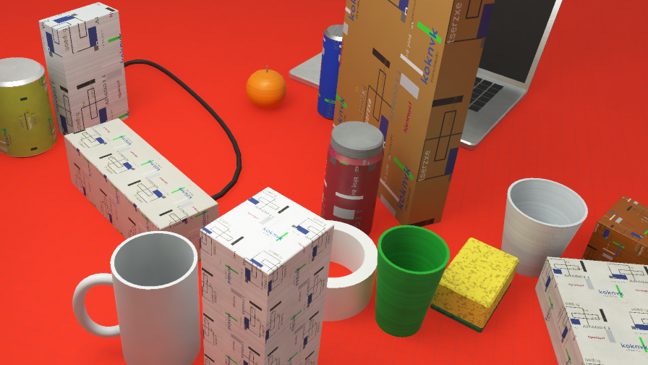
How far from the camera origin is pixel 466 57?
2.257 feet

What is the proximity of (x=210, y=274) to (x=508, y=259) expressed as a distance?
35.4cm

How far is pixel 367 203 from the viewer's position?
75.0cm

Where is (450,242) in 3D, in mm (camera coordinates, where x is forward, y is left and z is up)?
(799, -152, -72)

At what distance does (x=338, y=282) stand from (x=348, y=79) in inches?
12.41

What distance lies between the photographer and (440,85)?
0.695 metres

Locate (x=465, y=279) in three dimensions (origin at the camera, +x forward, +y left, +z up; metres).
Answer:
(0.691, -0.146, -0.101)

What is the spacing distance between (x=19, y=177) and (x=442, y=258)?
1.749 ft

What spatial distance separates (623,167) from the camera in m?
0.967

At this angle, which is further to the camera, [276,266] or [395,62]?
[395,62]

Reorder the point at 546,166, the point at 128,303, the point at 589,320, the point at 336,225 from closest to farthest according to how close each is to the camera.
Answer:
the point at 128,303
the point at 589,320
the point at 336,225
the point at 546,166

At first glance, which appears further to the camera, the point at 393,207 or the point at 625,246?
the point at 393,207

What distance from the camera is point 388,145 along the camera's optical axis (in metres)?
0.807

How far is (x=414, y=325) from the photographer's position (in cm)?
66.5

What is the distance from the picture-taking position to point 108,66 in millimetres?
892

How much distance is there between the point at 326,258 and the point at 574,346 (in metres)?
0.270

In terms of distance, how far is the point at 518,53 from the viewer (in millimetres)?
1111
